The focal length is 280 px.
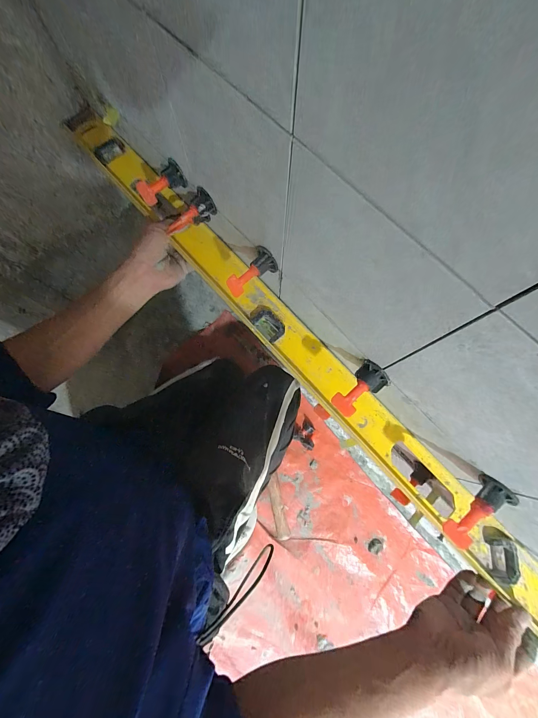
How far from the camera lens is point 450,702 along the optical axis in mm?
632

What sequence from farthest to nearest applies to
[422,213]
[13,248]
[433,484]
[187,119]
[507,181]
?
[13,248] > [433,484] > [187,119] > [422,213] > [507,181]

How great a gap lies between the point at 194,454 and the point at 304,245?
403mm

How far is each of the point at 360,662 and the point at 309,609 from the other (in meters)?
0.524

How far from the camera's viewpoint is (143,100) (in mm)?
294

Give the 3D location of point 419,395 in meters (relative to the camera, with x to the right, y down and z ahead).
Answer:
(0.139, 0.034, 0.261)

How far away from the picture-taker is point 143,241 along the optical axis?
34.6 cm

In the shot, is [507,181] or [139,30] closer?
[507,181]

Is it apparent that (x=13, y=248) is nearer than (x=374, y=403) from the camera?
No

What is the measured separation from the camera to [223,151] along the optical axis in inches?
9.68

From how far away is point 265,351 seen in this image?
797mm

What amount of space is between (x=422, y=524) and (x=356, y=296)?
765 millimetres

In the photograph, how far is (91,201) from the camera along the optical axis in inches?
22.35

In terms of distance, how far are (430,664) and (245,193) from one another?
47.4 cm

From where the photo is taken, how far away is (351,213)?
17.1 centimetres

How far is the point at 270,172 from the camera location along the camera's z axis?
0.678ft

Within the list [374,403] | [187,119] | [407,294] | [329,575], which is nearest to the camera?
[407,294]

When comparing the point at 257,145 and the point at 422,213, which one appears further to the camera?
the point at 257,145

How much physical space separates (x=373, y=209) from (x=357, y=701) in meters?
0.412

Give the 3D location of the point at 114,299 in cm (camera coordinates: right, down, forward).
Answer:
(-20.2, -7.8, 37.0)

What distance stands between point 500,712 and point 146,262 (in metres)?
1.161

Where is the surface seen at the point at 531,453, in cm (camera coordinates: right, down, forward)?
(18.2, 6.6, 19.6)

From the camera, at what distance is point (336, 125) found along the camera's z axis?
0.464 feet
